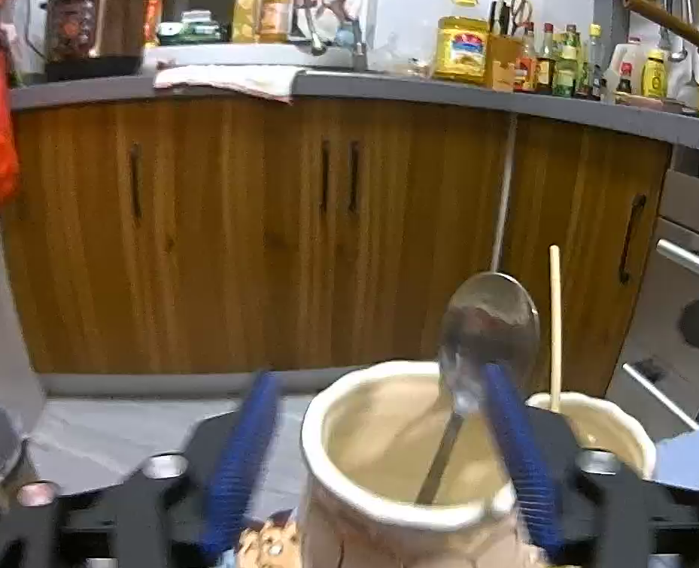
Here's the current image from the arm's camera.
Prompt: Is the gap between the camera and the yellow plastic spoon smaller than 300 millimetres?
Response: I can't see the yellow plastic spoon here.

Prompt: So which is further, the spot at pixel [390, 224] or the spot at pixel [280, 27]? Reply in plain English.
Response: Looks like the spot at pixel [280, 27].

Prompt: Point to a grey counter, then give the depth in mm.
Response: [399, 87], 884 millimetres

